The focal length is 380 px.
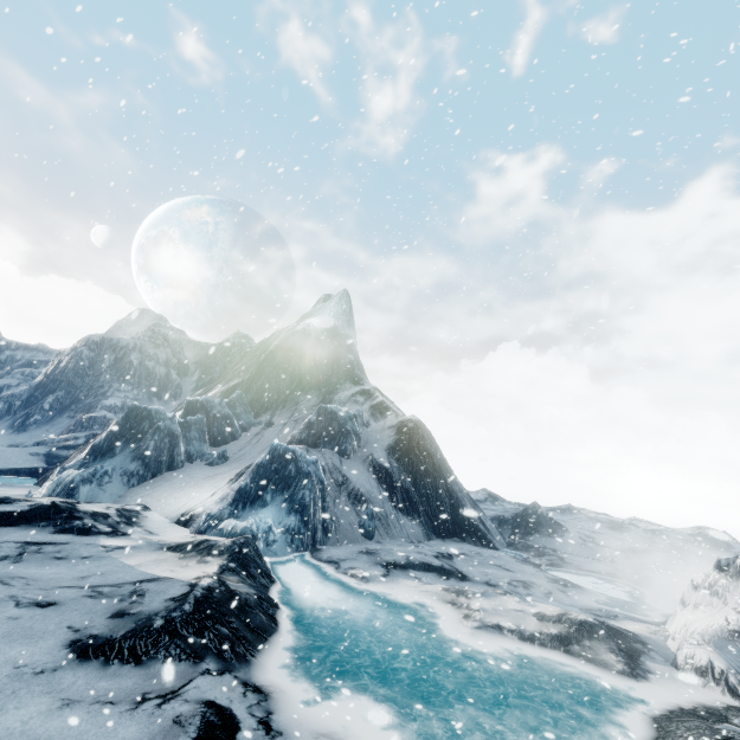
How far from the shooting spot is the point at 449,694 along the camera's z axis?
32.2 feet

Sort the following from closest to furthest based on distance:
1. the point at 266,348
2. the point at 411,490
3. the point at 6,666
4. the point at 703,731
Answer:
the point at 6,666 < the point at 703,731 < the point at 411,490 < the point at 266,348

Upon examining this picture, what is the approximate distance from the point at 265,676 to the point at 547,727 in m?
6.79

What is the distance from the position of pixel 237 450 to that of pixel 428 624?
88.6ft

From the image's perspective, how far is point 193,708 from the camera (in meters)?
7.06

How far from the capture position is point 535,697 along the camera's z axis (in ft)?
33.5

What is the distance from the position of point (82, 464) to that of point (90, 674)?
25649 mm

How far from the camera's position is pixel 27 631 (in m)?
8.78

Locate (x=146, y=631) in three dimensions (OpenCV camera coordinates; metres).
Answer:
(-5.41, 6.35, 9.12)

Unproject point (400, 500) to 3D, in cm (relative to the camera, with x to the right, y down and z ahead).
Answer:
(248, 1067, 3079)

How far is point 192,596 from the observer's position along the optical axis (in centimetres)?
1077

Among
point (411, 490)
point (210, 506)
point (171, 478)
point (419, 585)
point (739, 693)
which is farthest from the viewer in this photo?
point (411, 490)

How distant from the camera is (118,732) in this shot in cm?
630

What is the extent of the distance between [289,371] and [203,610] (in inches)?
1608

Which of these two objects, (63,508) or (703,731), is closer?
(703,731)

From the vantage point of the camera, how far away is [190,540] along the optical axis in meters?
18.1

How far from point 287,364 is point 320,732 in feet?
148

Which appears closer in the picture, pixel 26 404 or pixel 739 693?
pixel 739 693

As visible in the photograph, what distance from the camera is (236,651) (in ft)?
30.9

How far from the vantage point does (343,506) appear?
27.7 metres

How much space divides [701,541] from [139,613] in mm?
84886

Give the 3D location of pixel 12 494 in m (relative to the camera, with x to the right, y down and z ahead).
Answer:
(-24.08, 8.45, 25.31)

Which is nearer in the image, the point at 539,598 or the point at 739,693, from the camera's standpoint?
the point at 739,693
